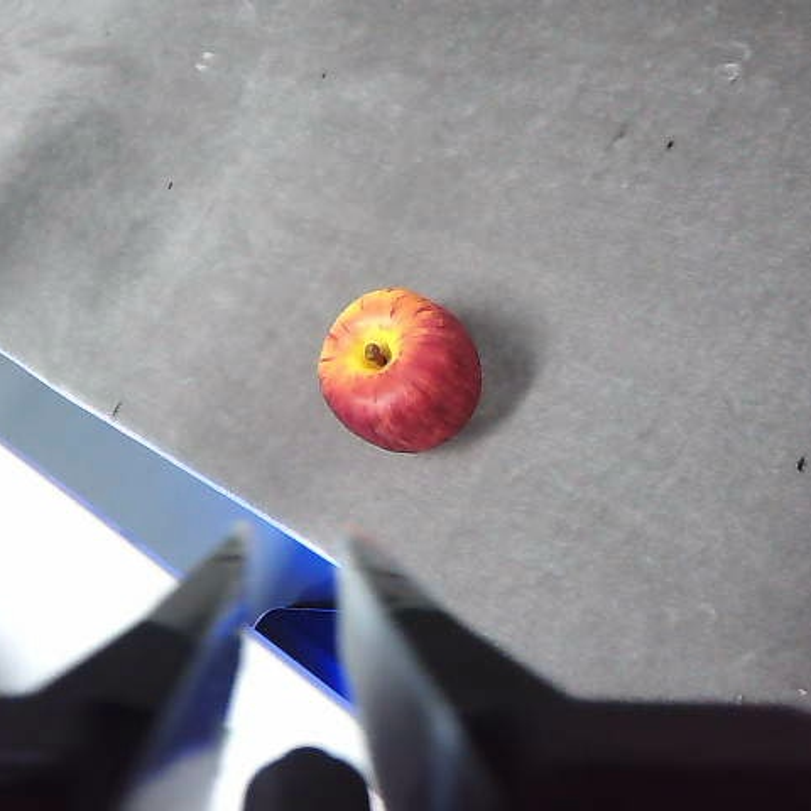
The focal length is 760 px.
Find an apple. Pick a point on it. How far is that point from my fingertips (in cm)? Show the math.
Where the fingertips would meet: at (295, 550), depth ≈ 13.4 cm
Apple: at (401, 367), depth ≈ 32.0 cm
Ahead = object depth - fingertip depth = 32.0 - 13.4 = 18.6 cm
Right of the fingertips ≈ 4.5 cm
Down from the fingertips ≈ -4.1 cm
Distance = √(ahead² + right² + down²) = √(18.6² + 4.5² + (-4.1)²) = 19.6 cm
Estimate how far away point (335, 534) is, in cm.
37.3
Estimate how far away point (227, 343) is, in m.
0.443
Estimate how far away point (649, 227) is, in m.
0.360
